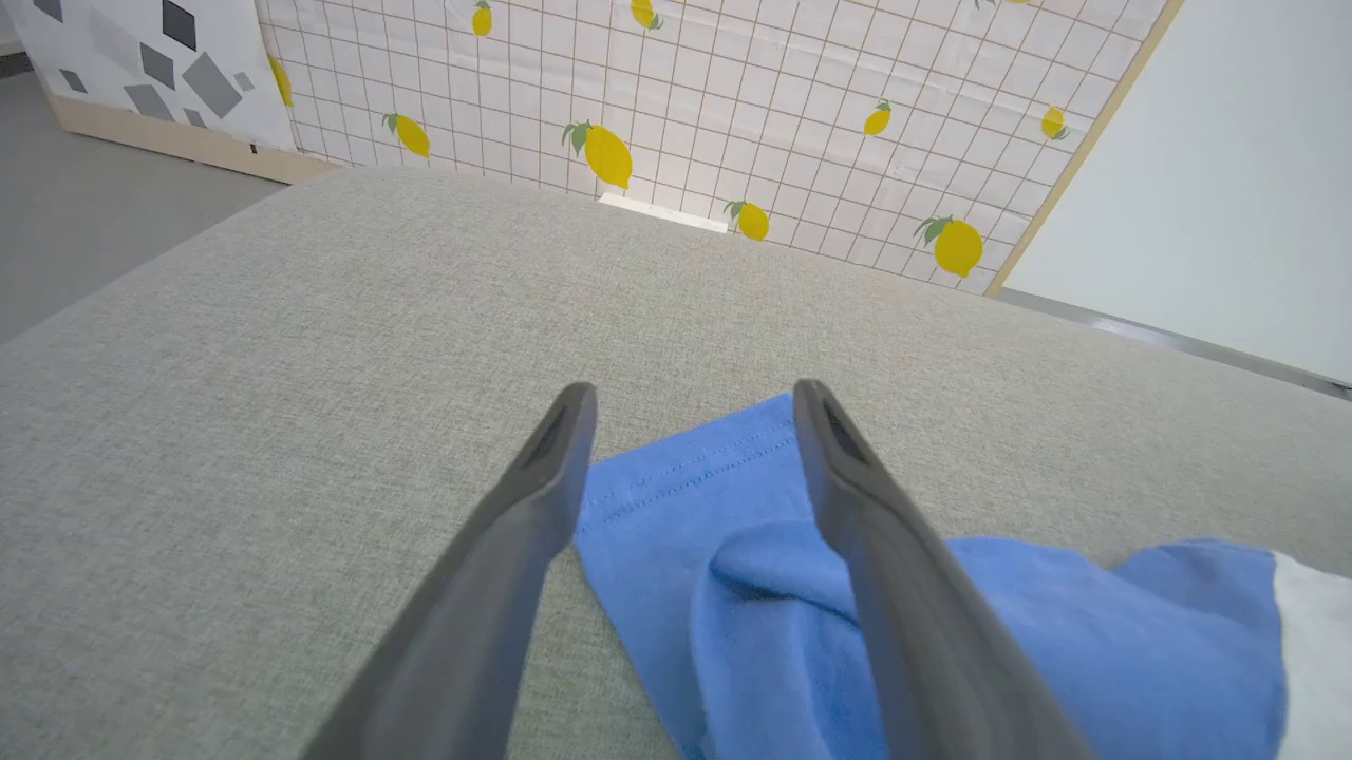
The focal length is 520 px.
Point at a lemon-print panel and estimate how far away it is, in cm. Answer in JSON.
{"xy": [687, 105], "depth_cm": 78.6}
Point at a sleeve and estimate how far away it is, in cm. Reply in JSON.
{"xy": [759, 632], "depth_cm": 14.4}
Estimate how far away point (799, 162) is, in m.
0.811
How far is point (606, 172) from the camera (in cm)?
87.4
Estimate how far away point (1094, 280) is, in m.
1.031
